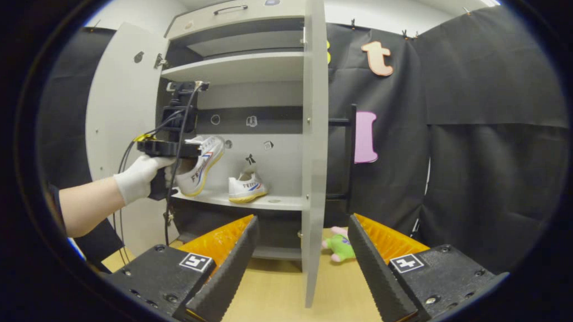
Prompt: Of pixel column 440, row 172 and pixel column 208, row 197, which sits deeper in the scene?
Response: pixel column 440, row 172

Prompt: What's the camera depth reading for pixel column 380, row 42 in m?
Response: 0.731

Prompt: Looking at this photo, what's the depth of pixel column 250, row 201 in m?
Response: 0.505

